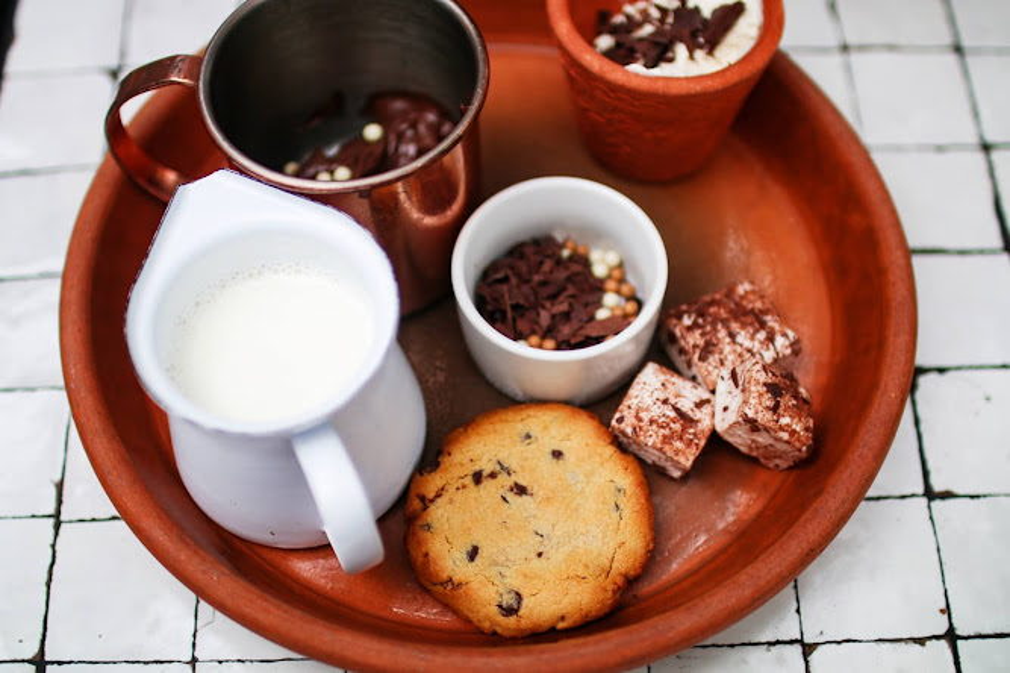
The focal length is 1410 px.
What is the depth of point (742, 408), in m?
0.445
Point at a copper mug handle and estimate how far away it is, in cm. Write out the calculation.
Position in the image: (126, 141)
Edge pixels: (137, 184), (161, 59)
Size in the image = √((161 - 137)² + (184 - 59)²) = 127 px
Physical size ≈ 4.2 cm
Depth = focal length × physical size / size in the image = 1410 × 4.2 / 127 = 46.6 cm
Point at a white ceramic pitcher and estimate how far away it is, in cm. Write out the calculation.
Position in the image: (308, 444)
Edge pixels: (208, 178), (350, 572)
Size in the image = √((350 - 208)² + (572 - 178)²) = 419 px
Physical size ≈ 12.2 cm
Depth = focal length × physical size / size in the image = 1410 × 12.2 / 419 = 41.1 cm
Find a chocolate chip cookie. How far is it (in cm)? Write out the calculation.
Position in the image: (530, 519)
Edge pixels: (409, 549), (648, 494)
Size in the image = √((648 - 409)² + (549 - 494)²) = 245 px
Physical size ≈ 7.7 cm
Depth = focal length × physical size / size in the image = 1410 × 7.7 / 245 = 44.3 cm
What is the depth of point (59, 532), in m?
0.490
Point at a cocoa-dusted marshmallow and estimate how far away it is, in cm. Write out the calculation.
Position in the image: (726, 332)
Edge pixels: (662, 341), (785, 325)
Size in the image = √((785 - 662)² + (341 - 325)²) = 124 px
Physical size ≈ 4.1 cm
Depth = focal length × physical size / size in the image = 1410 × 4.1 / 124 = 46.6 cm
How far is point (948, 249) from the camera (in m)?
0.536
